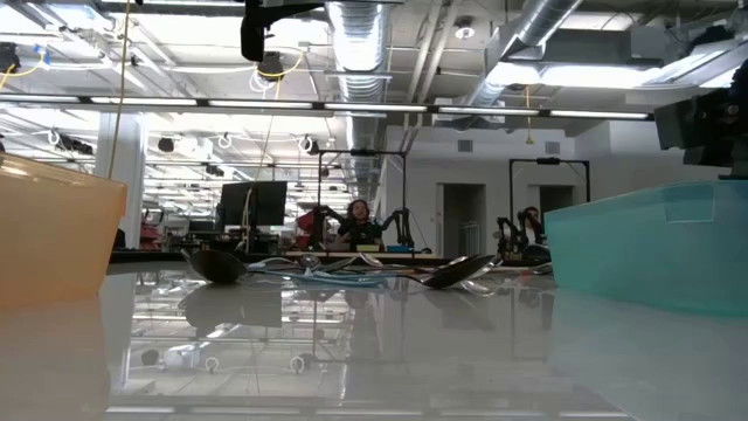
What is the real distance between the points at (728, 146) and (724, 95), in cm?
12.2
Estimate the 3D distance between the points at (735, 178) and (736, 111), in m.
0.077
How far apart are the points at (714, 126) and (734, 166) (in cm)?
7.8
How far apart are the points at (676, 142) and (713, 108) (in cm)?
3.7
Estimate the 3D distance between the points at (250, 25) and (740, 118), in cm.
47.0
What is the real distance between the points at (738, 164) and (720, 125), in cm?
8.1
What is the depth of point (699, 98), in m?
0.231
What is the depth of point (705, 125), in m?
0.238
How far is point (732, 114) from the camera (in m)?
0.221
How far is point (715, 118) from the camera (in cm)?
22.5
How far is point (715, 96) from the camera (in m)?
0.224
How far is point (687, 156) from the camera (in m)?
0.330
